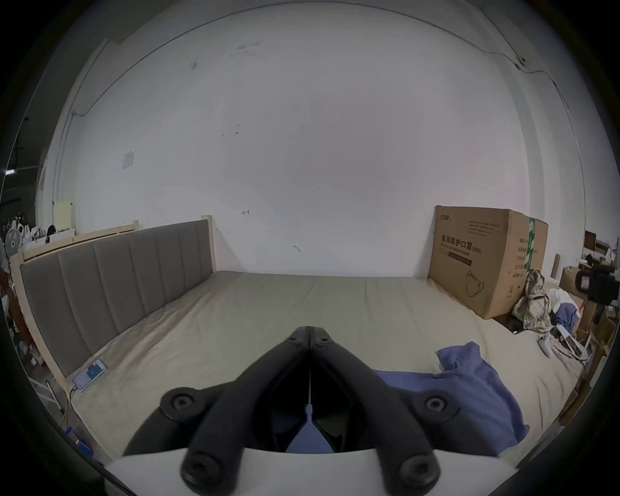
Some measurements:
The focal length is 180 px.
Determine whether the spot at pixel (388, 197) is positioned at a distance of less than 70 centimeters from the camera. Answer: no
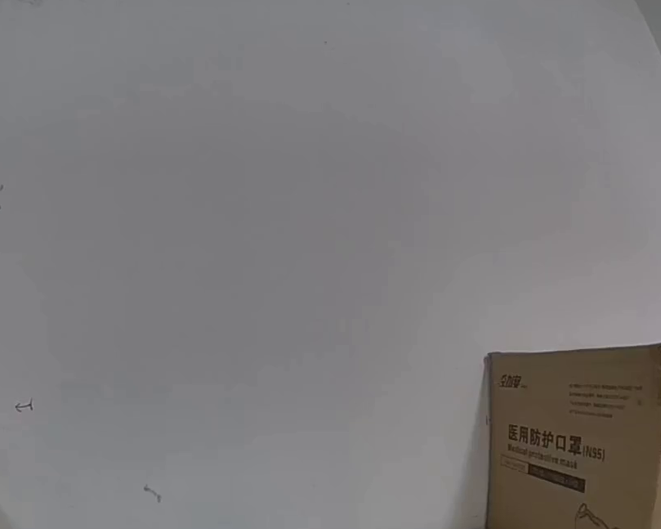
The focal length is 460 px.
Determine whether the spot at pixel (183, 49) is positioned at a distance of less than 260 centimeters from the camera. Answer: yes
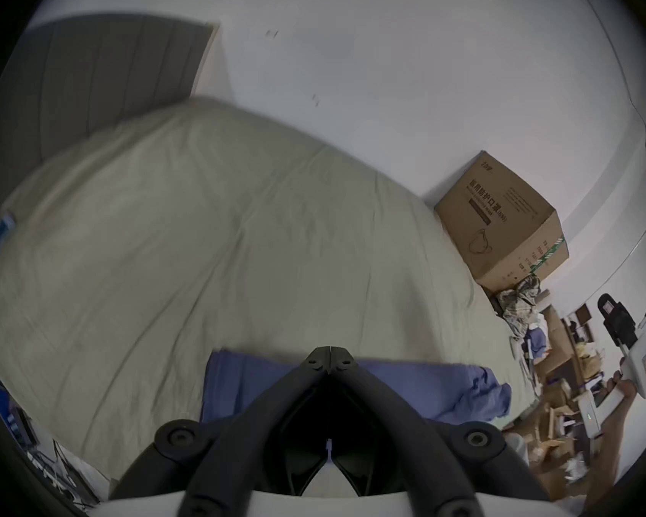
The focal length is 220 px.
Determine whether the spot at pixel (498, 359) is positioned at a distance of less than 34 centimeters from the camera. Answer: no
